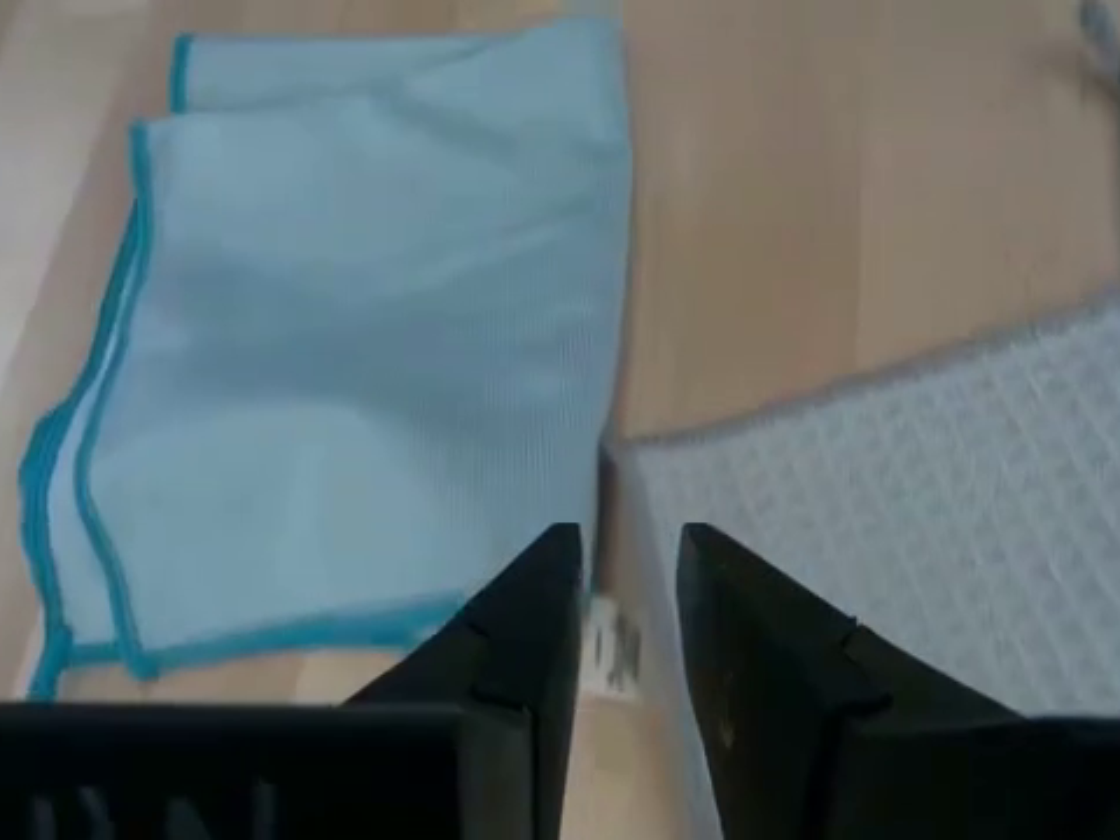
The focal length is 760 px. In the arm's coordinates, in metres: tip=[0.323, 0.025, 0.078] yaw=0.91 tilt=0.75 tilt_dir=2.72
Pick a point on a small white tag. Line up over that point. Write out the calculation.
Small white tag: pixel (614, 654)
Going straight down, the gripper lands at: (680, 624)
Error right in the image: about -0.016 m
Error up in the image: about -0.007 m
Image right, in the arm's axes = (cos(yaw), sin(yaw)) = (cos(0.91), sin(0.91)) = (0.614, 0.790)
Image up, in the arm's axes = (-sin(yaw), cos(yaw)) = (-0.790, 0.614)
Move = error right * image right + error up * image up = -0.016 * (0.614, 0.790) + (-0.007) * (-0.790, 0.614) = (-0.004, -0.017) m
New position = tip + move = (0.323, 0.025) + (-0.004, -0.017) = (0.319, 0.008) m
Distance to move = sqrt((-0.004)^2 + (-0.017)^2) = 0.017 m
Lined up before moving (within 0.02 m)? 0.017 < 0.02, so yes
